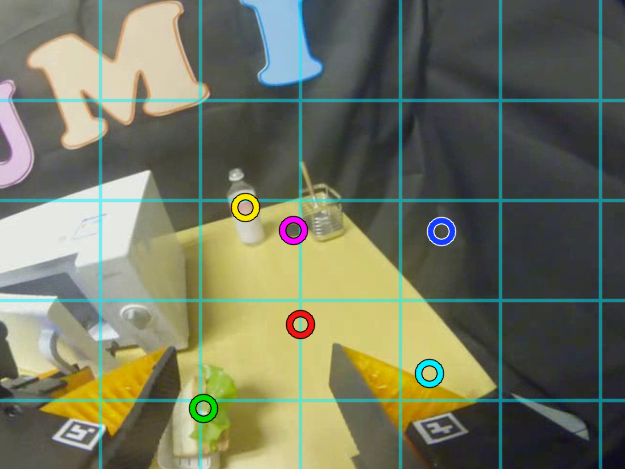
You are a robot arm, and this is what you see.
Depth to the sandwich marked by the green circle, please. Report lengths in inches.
approximately 10.0 in
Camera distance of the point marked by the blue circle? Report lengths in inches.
approximately 38.3 in
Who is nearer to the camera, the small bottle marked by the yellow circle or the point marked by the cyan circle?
the point marked by the cyan circle
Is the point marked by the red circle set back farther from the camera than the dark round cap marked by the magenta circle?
no
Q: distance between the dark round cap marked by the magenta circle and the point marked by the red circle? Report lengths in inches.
approximately 12.0 in
